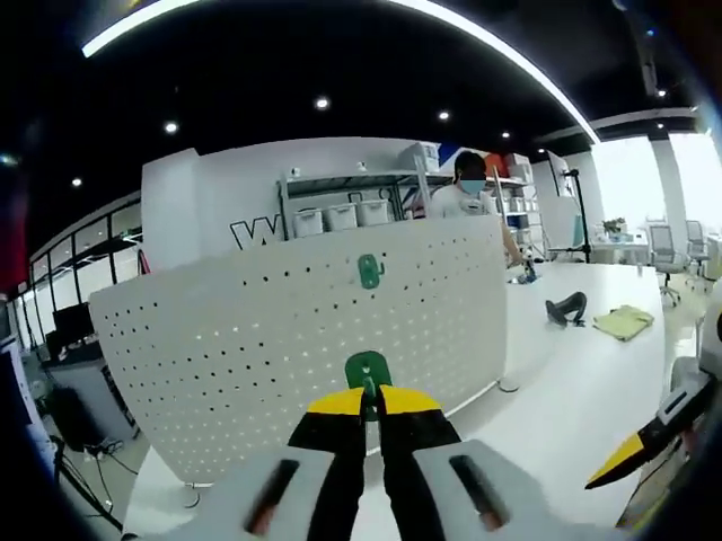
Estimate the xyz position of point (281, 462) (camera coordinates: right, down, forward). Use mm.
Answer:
(-23, 50, 46)

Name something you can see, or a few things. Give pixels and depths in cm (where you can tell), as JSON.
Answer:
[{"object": "person", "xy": [468, 194]}, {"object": "white perforated mounting plate", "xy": [226, 338], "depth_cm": 24.5}, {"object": "green hook", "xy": [367, 370], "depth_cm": 13.3}, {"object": "yellow cloth", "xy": [623, 322]}]

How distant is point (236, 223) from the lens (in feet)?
7.58

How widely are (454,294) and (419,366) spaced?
0.13 meters

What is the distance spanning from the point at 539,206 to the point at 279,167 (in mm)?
4711

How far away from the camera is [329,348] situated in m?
0.30

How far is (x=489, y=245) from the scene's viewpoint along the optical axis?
0.40m

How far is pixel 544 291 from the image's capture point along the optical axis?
936mm

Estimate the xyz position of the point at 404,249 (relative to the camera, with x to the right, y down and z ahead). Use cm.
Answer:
(5.3, -3.7, 32.9)

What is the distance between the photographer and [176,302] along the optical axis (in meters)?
0.22

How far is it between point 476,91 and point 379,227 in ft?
11.45

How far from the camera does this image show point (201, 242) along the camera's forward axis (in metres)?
2.10

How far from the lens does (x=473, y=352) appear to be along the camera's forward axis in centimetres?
40.4

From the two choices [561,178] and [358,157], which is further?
[358,157]

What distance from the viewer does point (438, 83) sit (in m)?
2.17

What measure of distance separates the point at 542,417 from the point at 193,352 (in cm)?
57.1

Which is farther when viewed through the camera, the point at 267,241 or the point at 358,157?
the point at 358,157

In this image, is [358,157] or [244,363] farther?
[358,157]
